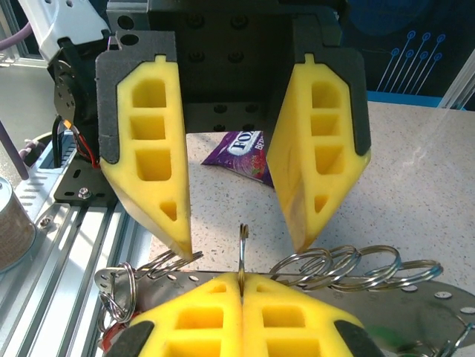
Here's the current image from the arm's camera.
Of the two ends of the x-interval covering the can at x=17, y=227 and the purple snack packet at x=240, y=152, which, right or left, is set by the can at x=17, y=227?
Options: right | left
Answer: left
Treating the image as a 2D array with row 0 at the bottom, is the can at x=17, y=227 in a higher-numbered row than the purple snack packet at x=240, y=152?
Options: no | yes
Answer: no
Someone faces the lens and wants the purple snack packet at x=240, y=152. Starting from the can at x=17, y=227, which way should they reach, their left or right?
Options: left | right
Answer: left
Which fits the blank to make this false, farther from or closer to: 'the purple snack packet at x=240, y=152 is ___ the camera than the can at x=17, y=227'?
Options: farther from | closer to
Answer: closer to
